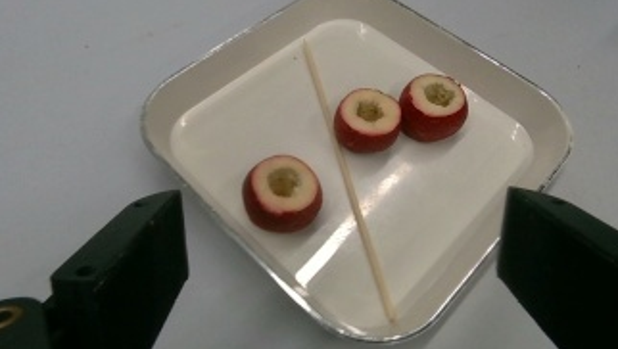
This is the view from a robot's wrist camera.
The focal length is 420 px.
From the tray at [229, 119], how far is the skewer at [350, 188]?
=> 6.7 cm
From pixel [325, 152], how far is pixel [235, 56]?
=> 6.7 cm
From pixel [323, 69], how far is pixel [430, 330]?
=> 13.6 cm
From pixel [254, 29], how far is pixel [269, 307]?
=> 13.5 cm
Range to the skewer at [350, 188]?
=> 18.2 cm
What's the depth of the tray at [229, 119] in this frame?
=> 19.9 cm
